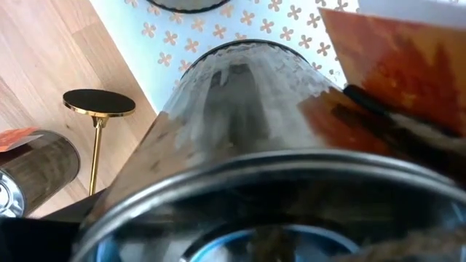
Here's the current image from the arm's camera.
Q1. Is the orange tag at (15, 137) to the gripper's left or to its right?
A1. Left, no doubt.

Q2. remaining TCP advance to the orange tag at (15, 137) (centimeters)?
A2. The orange tag at (15, 137): 11.1 cm.

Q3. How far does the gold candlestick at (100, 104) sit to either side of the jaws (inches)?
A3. 5.6 in left, roughly.

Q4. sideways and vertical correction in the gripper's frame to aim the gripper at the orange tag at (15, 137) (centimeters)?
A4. Go 21.7 cm left and 3.0 cm down.

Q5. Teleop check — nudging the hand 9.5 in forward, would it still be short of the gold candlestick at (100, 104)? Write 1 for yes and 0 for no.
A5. 0

